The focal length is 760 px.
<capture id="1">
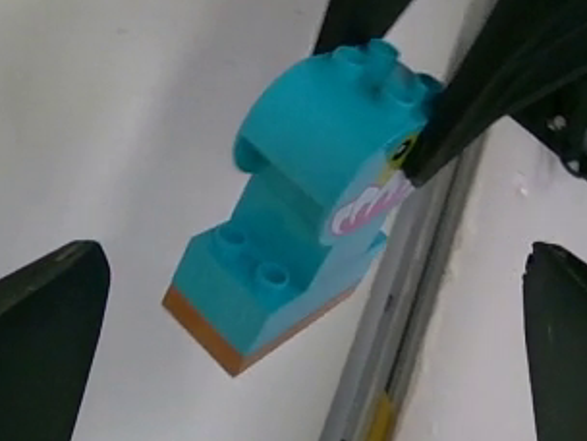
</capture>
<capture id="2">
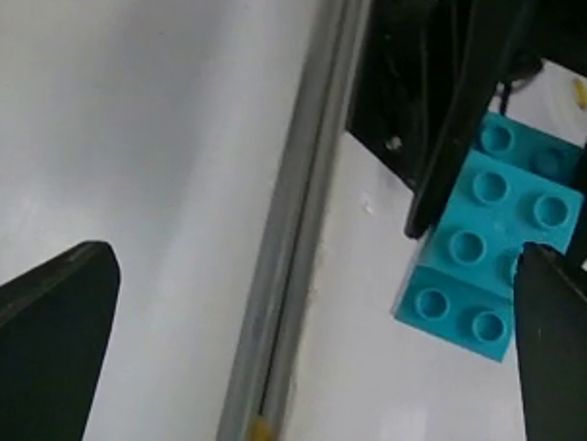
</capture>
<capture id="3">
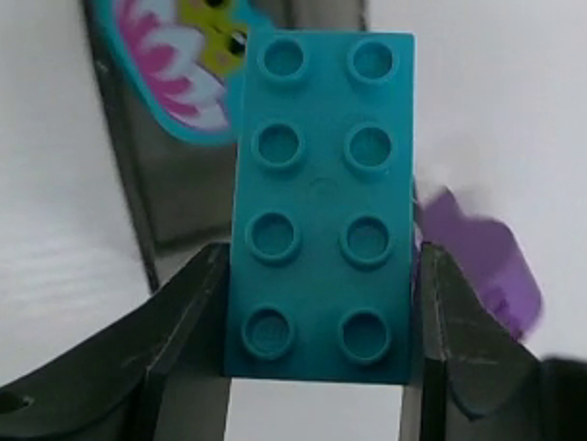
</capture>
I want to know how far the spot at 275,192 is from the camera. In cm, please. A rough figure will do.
13 cm
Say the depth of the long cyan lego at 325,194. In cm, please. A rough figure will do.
13 cm
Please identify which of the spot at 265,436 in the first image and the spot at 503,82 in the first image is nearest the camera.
The spot at 503,82 in the first image
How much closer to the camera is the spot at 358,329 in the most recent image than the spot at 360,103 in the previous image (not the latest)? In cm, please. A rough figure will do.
43 cm
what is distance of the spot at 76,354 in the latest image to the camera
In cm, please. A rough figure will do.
9 cm
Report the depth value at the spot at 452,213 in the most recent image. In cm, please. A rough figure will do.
29 cm
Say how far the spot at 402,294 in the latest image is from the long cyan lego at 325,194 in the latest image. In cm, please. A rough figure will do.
2 cm
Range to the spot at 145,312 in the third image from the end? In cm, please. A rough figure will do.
38 cm
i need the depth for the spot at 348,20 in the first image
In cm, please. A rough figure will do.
20 cm
